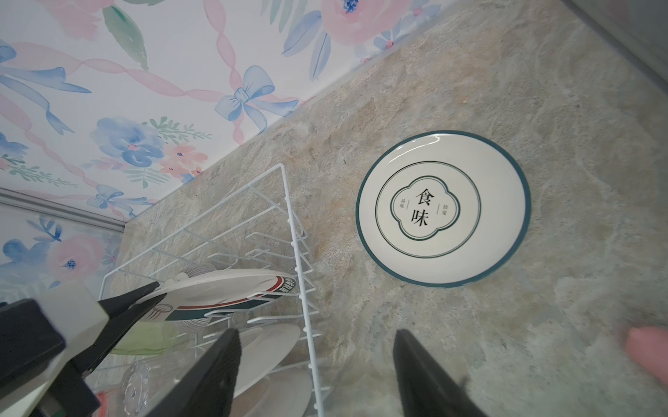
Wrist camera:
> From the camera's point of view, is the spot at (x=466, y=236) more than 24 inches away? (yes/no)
No
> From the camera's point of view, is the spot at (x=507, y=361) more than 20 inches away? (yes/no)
No
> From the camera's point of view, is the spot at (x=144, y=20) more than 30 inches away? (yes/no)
No
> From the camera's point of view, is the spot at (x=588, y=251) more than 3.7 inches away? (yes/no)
Yes
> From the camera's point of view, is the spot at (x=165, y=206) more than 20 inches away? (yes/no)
Yes
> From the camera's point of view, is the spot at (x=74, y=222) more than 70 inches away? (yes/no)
No
